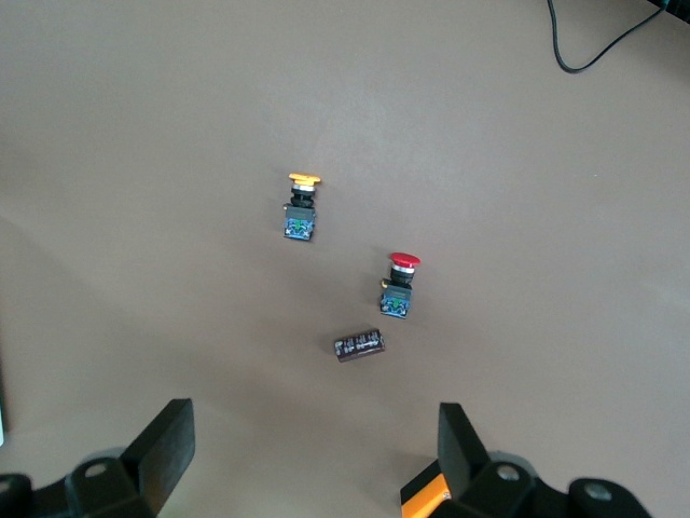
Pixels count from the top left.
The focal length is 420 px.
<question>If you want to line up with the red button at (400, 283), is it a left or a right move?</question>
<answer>For the red button at (400, 283), it's right.</answer>
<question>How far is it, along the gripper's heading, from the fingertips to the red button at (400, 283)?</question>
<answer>The red button at (400, 283) is 36.0cm ahead.</answer>
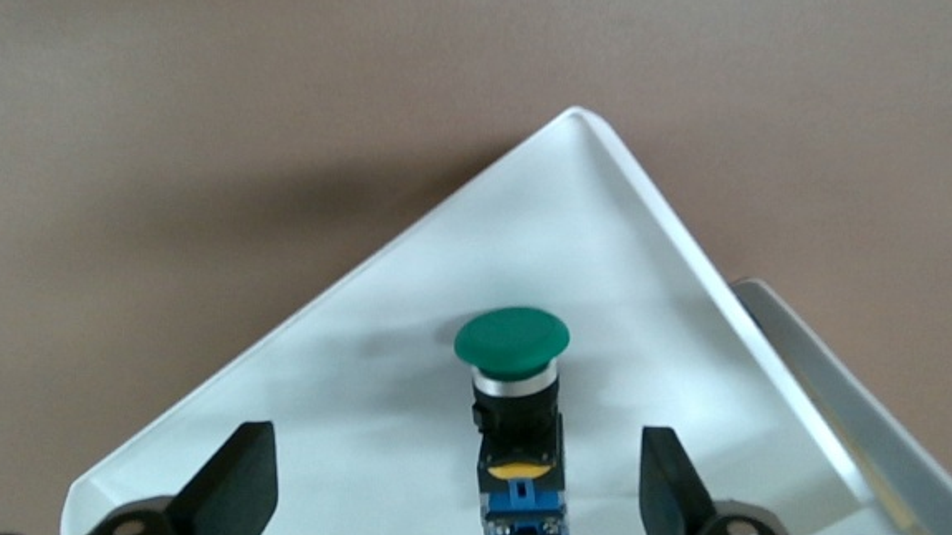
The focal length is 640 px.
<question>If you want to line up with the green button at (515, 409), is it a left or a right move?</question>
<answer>For the green button at (515, 409), it's right.</answer>
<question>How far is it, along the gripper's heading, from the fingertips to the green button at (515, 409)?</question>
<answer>The green button at (515, 409) is 4.5cm ahead.</answer>
